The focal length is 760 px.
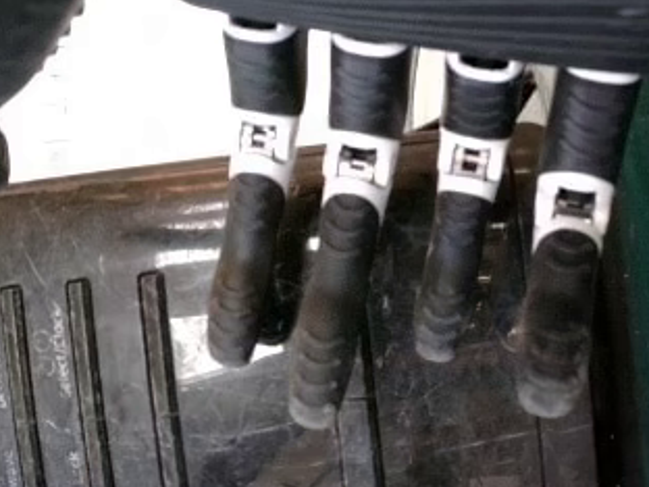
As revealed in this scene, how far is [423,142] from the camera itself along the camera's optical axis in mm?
157

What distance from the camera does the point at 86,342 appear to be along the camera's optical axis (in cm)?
16.3

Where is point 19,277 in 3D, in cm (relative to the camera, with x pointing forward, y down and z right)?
(16.5, 0.8, -6.9)

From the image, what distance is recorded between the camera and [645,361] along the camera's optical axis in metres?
0.147

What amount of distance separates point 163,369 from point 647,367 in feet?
0.332

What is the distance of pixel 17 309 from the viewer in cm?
16.4

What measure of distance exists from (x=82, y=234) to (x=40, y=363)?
0.030 metres

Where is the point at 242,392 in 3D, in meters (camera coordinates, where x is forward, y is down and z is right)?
(0.159, 0.031, -0.017)

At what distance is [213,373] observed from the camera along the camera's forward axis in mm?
159

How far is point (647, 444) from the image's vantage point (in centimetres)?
14.7

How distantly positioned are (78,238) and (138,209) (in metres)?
0.015

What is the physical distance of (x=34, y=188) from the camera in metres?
0.166

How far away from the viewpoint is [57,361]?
0.163 meters

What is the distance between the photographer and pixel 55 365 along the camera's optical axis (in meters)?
0.163

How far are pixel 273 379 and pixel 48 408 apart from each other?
5.2cm

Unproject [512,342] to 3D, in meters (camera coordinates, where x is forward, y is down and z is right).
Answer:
(0.151, 0.020, 0.038)
